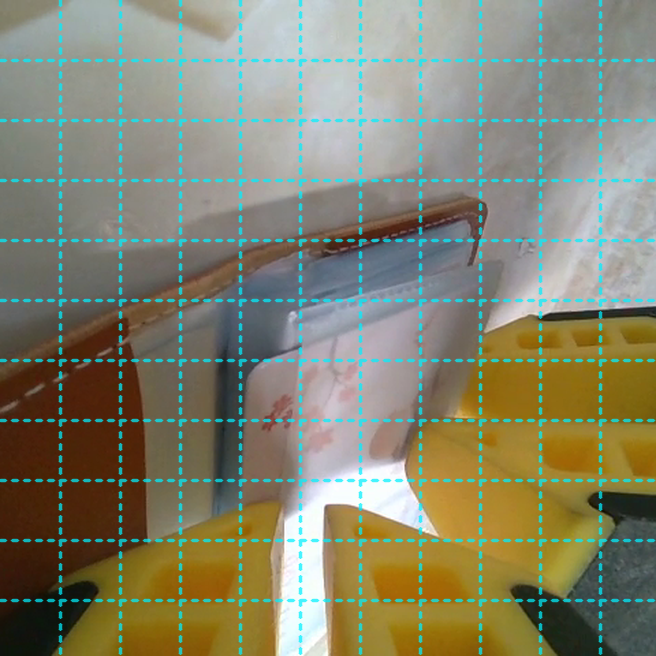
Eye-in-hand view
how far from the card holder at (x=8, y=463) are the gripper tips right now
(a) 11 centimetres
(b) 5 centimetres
(b) 5 centimetres
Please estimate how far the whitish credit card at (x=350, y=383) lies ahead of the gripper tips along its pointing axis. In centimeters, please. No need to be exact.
1 centimetre.
